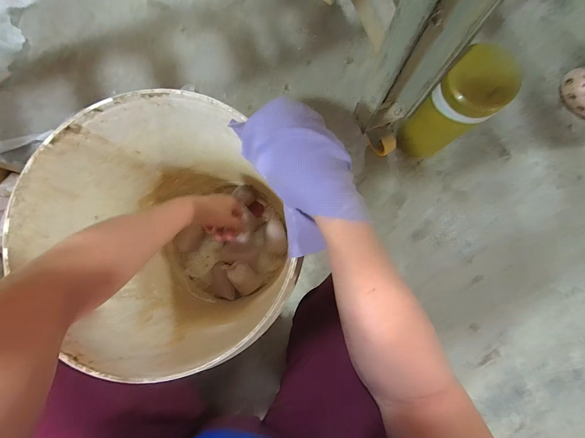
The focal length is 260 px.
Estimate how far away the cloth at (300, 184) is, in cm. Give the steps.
Edges: (259, 109), (324, 249)
Real span ≈ 15.1 cm
Span in the image = √((324 - 259)² + (249 - 109)²) = 154 px
Depth = focal length × real span / span in the image = 260 × 15.1 / 154 = 25.5 cm
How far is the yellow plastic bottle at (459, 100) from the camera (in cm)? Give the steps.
Edges: (508, 51), (411, 157)
Real span ≈ 28.9 cm
Span in the image = √((508 - 411)² + (157 - 51)²) = 144 px
Depth = focal length × real span / span in the image = 260 × 28.9 / 144 = 52.2 cm
